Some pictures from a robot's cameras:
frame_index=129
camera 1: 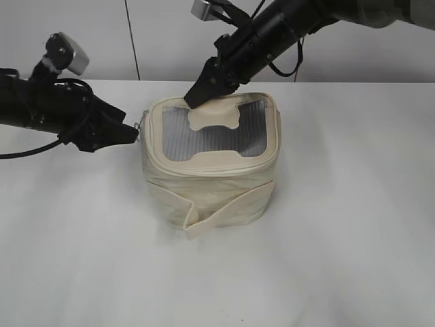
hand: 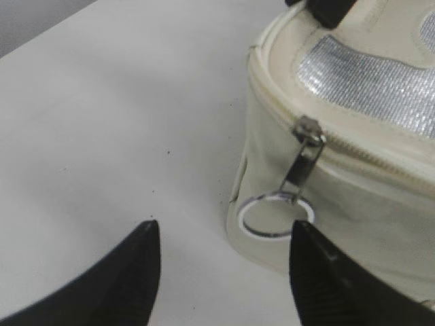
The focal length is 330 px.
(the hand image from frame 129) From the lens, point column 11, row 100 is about 28.9 centimeters away.
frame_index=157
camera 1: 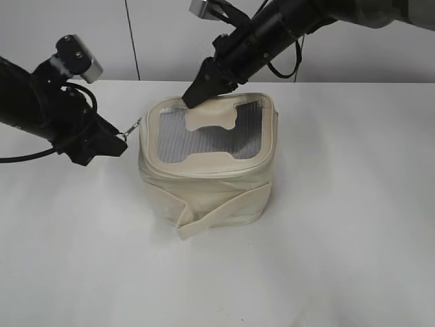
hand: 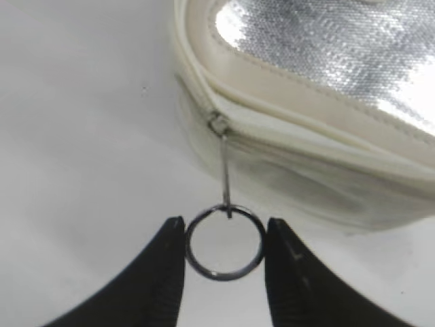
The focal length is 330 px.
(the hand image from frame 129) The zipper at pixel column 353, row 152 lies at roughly 10.0 centimeters from the camera.
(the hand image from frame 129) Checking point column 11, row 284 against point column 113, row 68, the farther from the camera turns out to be point column 113, row 68.
